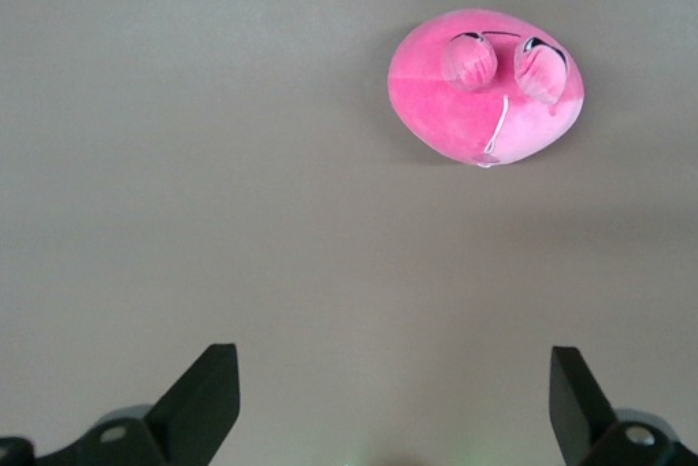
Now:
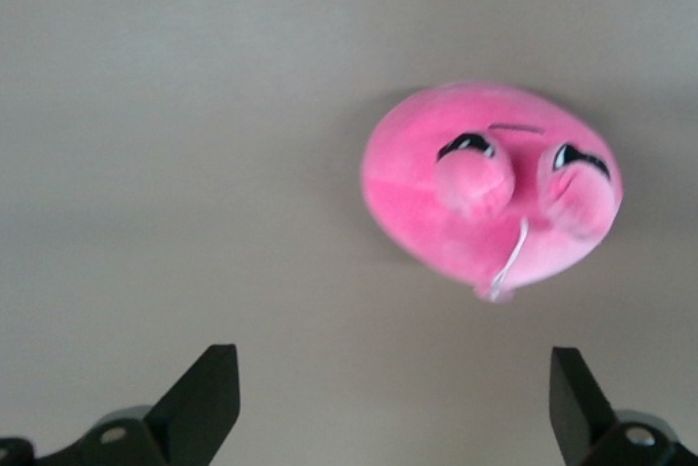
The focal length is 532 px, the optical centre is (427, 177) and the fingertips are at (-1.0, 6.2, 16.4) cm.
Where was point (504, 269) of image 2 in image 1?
[493, 137]
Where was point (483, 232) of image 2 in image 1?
[477, 109]
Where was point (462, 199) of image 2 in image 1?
[460, 67]
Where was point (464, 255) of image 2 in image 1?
[464, 130]
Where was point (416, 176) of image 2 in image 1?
[429, 70]
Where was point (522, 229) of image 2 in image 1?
[504, 103]
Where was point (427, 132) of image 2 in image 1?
[437, 38]
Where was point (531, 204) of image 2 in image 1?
[511, 85]
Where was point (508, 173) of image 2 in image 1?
[492, 53]
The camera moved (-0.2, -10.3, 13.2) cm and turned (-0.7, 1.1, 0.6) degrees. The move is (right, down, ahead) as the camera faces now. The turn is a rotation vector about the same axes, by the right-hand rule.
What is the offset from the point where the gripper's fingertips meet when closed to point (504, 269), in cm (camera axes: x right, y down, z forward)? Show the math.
Same point in image 1: (493, 137)
Lens distortion: small
Without the rotation = (493, 137) rotated by (0.7, -1.1, -0.6) degrees = (482, 130)
Disparity in y = 130 - 269 = -139 px
Pixels from centre = 130 - 177 = -47 px
Depth = (focal length * move down - pixels from centre * move ahead) / disparity = (532 * (-10.3) - (-47) * 13.2) / (-139) = (-5479.6 - (-620.4)) / (-139) = -4859.2 / (-139) = 35.0 cm
Right of the camera = (x - centre x) * depth / focal length = (504 - 427) * 35.0 / 532 = 5.1 cm
Down from the camera = (y - centre y) * depth / focal length = (269 - 177) * 35.0 / 532 = 6.1 cm
Offset = (right, down, depth) - fingertips = (5.1, 6.1, 35.0) - (-1.0, 6.2, 16.4) = (6.1, -0.1, 18.6) cm
Between the fingers? no
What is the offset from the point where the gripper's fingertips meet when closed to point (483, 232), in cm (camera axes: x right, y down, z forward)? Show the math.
Same point in image 1: (477, 109)
Lens distortion: small
Without the rotation = (477, 109) rotated by (0.7, -1.1, -0.6) degrees = (466, 102)
Disparity in y = 102 - 232 = -130 px
Pixels from centre = 102 - 177 = -75 px
Depth = (focal length * move down - pixels from centre * move ahead) / disparity = (532 * (-10.3) - (-75) * 13.2) / (-130) = (-5479.6 - (-990)) / (-130) = -4489.6 / (-130) = 34.5 cm
Right of the camera = (x - centre x) * depth / focal length = (483 - 427) * 34.5 / 532 = 3.6 cm
Down from the camera = (y - centre y) * depth / focal length = (232 - 177) * 34.5 / 532 = 3.6 cm
Offset = (right, down, depth) - fingertips = (3.6, 3.6, 34.5) - (-1.0, 6.2, 16.4) = (4.6, -2.6, 18.1) cm
Between the fingers? no
